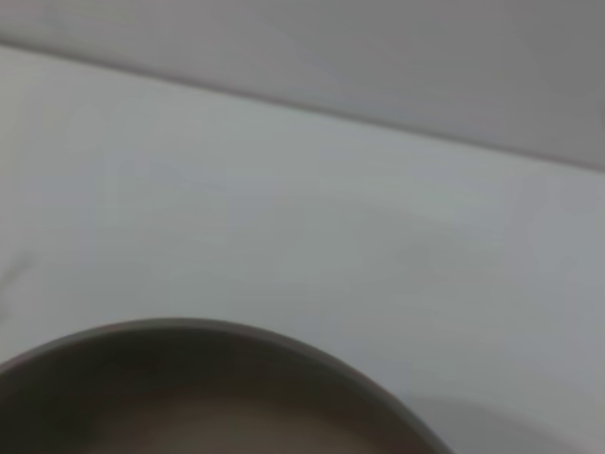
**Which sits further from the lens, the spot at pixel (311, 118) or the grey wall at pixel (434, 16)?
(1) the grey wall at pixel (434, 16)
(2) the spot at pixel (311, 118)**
(2)

